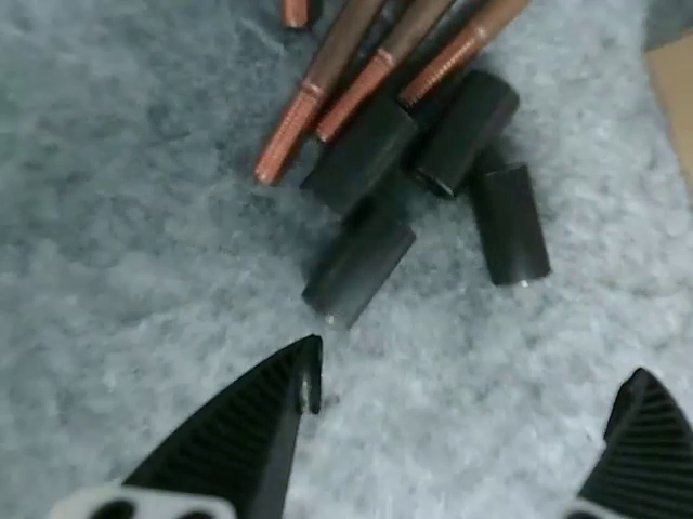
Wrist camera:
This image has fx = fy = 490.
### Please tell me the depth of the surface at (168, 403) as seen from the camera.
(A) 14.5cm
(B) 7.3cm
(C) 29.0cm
A

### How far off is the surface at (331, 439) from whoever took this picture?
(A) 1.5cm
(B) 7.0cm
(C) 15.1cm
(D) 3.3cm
C

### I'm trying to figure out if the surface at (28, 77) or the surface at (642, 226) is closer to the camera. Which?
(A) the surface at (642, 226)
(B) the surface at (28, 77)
B

